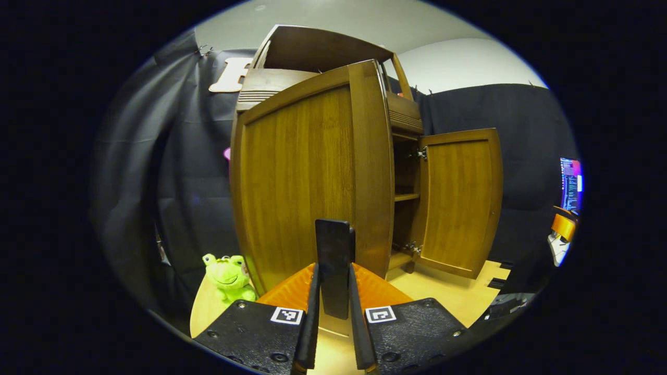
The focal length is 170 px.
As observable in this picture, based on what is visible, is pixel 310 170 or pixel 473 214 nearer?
pixel 310 170

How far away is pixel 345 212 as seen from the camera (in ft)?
0.509

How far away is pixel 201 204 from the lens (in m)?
0.531

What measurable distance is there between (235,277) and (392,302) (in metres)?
0.466

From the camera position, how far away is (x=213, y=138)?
1.732 ft

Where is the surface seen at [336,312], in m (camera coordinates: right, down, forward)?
(0.004, 0.137, 0.123)

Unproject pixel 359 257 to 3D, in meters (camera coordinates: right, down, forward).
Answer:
(0.026, 0.074, 0.149)

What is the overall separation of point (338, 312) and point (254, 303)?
0.342ft

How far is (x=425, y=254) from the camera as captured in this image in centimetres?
49.8

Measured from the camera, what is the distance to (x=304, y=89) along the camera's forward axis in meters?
0.158

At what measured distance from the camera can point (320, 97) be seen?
154mm

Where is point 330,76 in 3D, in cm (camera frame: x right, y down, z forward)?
(-0.2, -14.2, 14.3)

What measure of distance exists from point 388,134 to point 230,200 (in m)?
0.666

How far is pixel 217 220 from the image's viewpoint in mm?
570

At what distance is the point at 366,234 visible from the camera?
0.146m

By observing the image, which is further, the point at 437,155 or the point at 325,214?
the point at 437,155

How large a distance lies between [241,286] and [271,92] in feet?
1.869

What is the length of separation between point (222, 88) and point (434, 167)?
36.72 inches

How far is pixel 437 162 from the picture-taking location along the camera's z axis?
0.433 metres

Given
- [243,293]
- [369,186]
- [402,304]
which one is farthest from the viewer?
[243,293]

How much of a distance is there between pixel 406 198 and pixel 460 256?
303 millimetres

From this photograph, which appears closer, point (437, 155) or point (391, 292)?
point (391, 292)

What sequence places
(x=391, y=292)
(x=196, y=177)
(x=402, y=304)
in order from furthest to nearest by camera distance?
(x=196, y=177) → (x=391, y=292) → (x=402, y=304)
